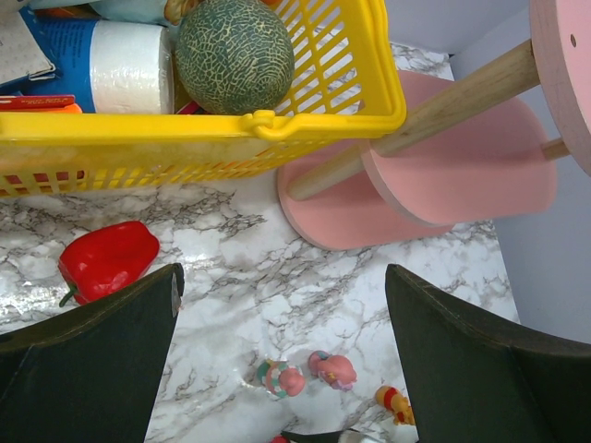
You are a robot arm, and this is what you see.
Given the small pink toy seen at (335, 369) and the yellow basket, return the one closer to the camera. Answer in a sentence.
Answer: That's the yellow basket.
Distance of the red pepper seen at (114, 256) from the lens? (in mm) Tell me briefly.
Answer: 335 millimeters from the camera.
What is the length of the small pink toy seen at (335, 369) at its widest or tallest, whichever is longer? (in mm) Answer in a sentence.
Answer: That's around 65 millimeters.
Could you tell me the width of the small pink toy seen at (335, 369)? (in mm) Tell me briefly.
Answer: About 36 millimeters across.
